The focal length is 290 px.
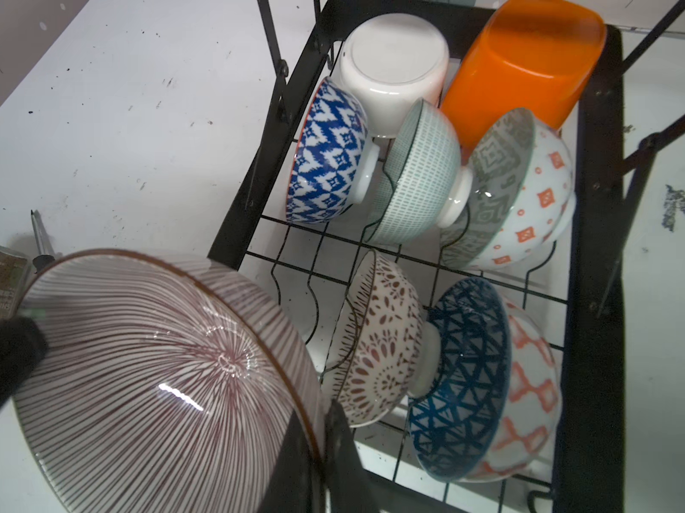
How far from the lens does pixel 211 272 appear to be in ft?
0.260

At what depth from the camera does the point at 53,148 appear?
13.52 inches

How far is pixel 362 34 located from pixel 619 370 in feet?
1.046

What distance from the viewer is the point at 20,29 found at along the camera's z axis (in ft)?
1.345

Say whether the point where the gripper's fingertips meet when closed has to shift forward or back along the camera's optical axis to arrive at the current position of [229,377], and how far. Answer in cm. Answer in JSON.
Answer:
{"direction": "forward", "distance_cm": 3.3}

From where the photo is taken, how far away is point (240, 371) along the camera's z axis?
4.98 inches

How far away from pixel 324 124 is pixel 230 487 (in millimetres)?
194

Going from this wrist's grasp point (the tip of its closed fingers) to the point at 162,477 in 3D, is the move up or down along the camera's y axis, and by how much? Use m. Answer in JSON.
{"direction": "down", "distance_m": 0.036}

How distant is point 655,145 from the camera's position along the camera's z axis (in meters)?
0.200

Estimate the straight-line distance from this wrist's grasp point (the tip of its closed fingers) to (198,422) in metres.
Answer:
0.066

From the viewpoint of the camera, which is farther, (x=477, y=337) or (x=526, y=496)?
(x=526, y=496)

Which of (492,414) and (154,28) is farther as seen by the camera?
(154,28)

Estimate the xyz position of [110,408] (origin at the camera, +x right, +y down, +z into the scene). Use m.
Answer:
(-0.095, 0.058, 0.111)

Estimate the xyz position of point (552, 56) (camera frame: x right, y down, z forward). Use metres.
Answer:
(0.157, -0.141, 0.230)

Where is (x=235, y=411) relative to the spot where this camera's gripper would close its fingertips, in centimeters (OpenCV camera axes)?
(-3.9, 1.6, 3.2)

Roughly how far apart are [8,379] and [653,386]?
390 millimetres

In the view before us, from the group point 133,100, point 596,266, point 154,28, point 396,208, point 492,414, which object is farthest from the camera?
point 154,28

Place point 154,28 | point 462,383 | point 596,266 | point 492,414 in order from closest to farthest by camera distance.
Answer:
point 492,414 → point 462,383 → point 596,266 → point 154,28

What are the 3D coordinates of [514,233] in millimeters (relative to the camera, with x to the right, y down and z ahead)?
(105, -13, 188)

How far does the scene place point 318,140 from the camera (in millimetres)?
196

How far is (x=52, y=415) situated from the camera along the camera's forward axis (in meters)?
0.099

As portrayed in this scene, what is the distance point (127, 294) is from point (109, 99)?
419 mm

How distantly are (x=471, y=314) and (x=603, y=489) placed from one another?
0.118 metres

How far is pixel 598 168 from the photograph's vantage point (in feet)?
0.843

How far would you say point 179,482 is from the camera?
0.115 m
